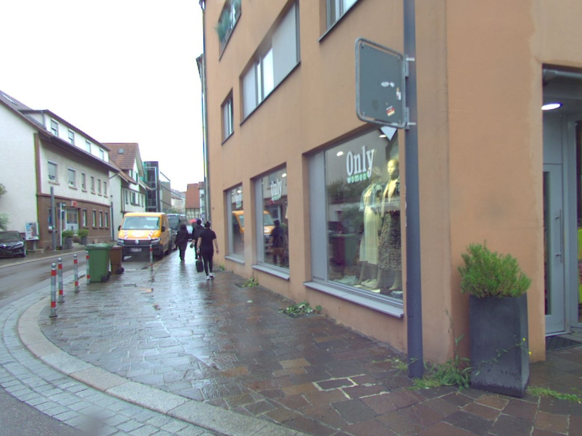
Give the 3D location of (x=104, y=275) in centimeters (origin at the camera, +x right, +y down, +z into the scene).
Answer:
(-544, 163, 1247)

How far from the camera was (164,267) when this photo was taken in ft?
58.8

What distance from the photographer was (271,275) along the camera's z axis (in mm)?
9445

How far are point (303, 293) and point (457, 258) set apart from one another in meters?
4.05

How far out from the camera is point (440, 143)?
4.10m

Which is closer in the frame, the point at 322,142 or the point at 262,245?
the point at 322,142

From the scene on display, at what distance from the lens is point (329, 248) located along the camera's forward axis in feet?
22.9

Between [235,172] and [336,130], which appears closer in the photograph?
[336,130]

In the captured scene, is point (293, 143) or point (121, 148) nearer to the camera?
point (293, 143)

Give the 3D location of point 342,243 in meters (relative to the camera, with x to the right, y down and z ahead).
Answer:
(0.96, 0.46, 7.96)

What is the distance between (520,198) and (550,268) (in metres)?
0.74

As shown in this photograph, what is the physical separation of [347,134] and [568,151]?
8.94ft

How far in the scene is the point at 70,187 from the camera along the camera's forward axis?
32.0 metres

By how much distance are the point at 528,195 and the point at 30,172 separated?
28826mm

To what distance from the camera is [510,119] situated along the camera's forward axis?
4.16 metres

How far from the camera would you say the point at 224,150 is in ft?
47.2

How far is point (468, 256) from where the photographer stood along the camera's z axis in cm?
396

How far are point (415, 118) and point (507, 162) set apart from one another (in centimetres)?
99

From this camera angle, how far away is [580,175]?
17.5 feet

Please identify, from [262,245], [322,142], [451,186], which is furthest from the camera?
[262,245]

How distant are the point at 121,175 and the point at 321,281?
4469 centimetres

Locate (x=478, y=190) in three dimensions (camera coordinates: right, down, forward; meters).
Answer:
(1.74, -0.25, 4.03)

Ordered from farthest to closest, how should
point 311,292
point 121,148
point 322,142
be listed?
1. point 121,148
2. point 311,292
3. point 322,142
